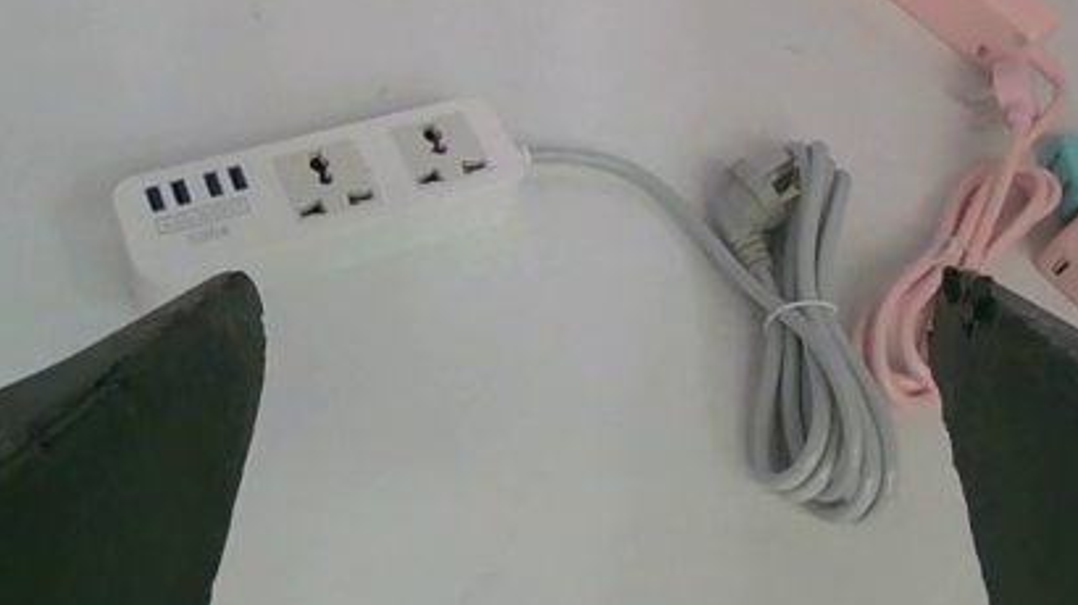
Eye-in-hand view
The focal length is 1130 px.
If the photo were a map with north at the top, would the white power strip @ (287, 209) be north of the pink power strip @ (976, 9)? no
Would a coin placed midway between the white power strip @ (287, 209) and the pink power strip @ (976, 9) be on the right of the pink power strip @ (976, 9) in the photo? no
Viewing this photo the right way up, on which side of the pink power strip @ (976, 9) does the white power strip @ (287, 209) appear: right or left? left
